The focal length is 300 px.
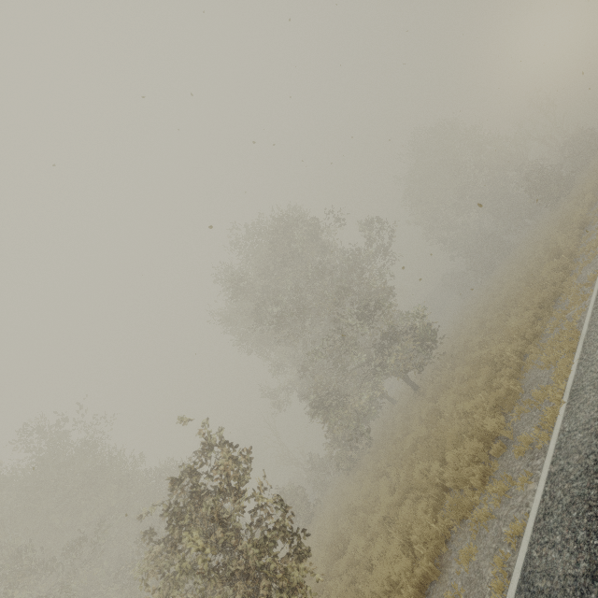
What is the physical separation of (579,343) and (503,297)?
44.9ft

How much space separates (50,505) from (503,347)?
22.1 m

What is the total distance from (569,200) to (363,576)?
26.7 metres

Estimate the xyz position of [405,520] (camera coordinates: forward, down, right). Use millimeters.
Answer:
(7543, 5598, 2699)

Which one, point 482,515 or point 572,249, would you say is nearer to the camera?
point 482,515

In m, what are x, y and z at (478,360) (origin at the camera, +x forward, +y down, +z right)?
(12.50, 2.56, 7.52)

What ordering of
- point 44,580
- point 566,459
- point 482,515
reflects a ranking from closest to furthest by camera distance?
point 566,459
point 482,515
point 44,580

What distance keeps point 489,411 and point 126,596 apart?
1785cm

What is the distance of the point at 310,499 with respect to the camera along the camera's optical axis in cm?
3309

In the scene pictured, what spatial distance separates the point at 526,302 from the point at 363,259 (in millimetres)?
10217

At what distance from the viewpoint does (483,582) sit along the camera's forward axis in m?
4.57

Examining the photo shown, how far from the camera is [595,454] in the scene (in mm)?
4098

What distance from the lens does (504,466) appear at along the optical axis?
6.25 meters

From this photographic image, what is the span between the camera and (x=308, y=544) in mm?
16766

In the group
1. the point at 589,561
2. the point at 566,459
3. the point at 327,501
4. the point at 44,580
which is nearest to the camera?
the point at 589,561

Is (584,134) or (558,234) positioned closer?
(558,234)

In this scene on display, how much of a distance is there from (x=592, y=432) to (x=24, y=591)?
17.2 metres

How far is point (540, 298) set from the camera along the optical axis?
35.1 ft

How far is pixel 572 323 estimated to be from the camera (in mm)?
8000

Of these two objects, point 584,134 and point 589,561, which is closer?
point 589,561

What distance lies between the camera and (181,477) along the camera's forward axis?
6797 millimetres

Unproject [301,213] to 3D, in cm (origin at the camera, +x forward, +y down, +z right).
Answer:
(2386, -682, 19)

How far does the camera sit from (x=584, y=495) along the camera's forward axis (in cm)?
380
